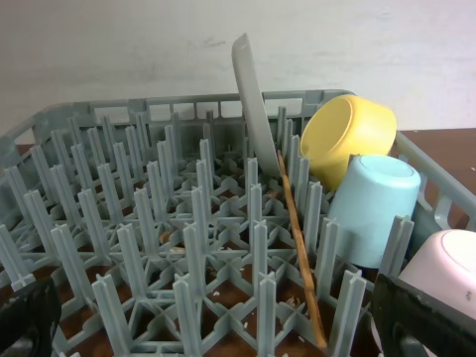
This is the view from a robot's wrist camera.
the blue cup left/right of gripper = right
